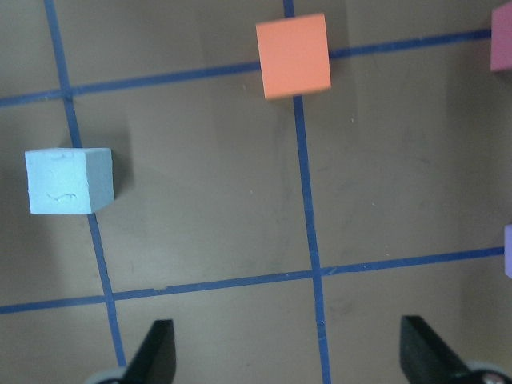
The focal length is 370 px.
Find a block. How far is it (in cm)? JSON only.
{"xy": [70, 179], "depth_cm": 34.6}
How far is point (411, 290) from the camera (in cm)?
42.3
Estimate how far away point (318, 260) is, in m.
0.418
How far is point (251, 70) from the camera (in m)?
0.382
